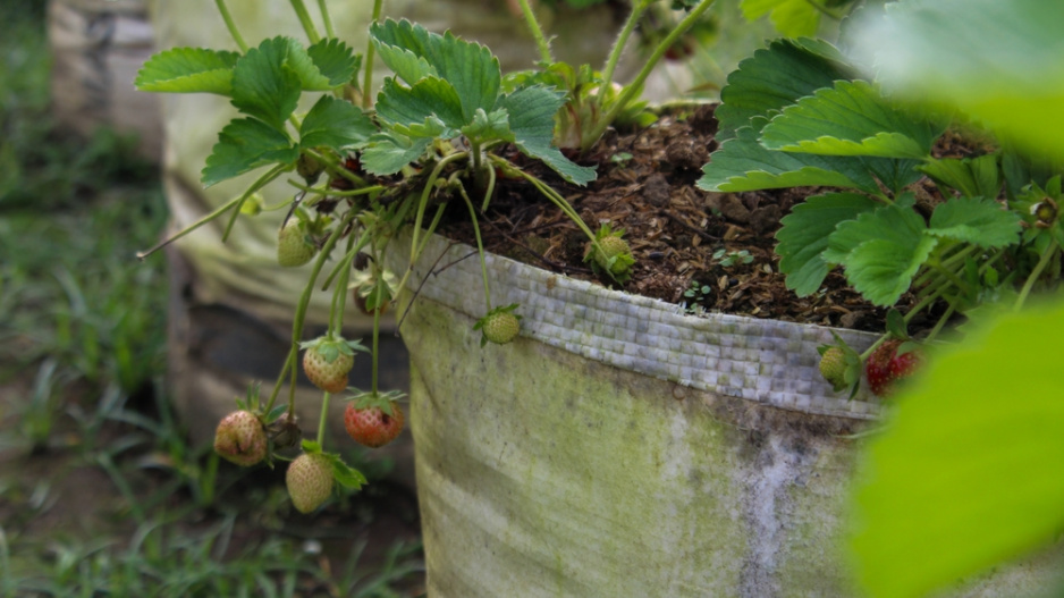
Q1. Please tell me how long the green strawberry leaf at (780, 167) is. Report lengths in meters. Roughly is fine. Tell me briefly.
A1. close to 0.08 m

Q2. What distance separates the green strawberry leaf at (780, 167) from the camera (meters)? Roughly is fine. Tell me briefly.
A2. Maybe 0.67 m.

